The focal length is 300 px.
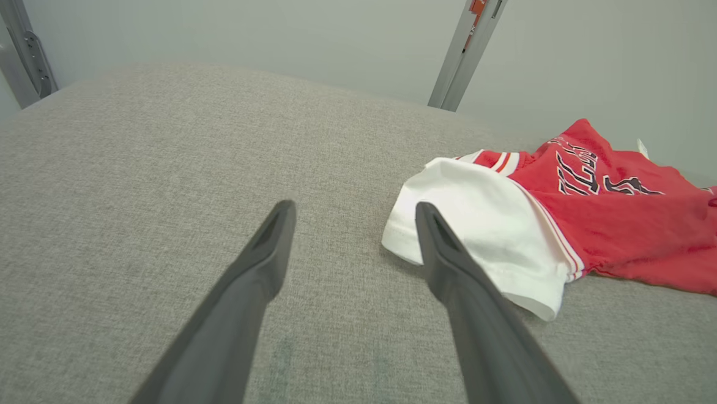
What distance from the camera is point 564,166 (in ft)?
0.953

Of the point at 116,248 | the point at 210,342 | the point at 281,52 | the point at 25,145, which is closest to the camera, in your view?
the point at 210,342

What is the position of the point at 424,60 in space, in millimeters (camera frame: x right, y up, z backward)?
(148, 321, -667)

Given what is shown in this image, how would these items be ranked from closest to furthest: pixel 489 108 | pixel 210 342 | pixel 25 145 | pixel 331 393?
pixel 210 342 < pixel 331 393 < pixel 25 145 < pixel 489 108

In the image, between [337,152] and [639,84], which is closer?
[337,152]

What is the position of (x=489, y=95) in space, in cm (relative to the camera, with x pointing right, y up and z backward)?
(31.2, 25.7, -71.6)

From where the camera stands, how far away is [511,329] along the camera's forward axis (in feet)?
0.207

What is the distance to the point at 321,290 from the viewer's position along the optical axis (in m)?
0.174

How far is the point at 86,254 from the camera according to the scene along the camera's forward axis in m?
0.158

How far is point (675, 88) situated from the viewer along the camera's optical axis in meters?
0.683

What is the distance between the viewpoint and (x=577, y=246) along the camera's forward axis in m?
0.221

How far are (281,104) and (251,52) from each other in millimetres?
446

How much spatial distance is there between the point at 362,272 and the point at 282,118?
18.7 cm

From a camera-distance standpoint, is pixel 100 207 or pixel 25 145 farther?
pixel 25 145

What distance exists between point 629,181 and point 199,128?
439mm

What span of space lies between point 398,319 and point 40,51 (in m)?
1.038

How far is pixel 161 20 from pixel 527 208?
80.4cm

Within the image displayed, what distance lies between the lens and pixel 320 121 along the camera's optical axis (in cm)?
30.7

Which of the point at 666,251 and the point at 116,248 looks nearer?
the point at 116,248

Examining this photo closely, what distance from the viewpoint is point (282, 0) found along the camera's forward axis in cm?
59.6

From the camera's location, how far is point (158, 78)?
1.066ft

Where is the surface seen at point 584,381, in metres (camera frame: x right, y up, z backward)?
(0.130, -0.103, -0.172)

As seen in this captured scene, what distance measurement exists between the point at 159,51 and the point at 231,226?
71.5 cm
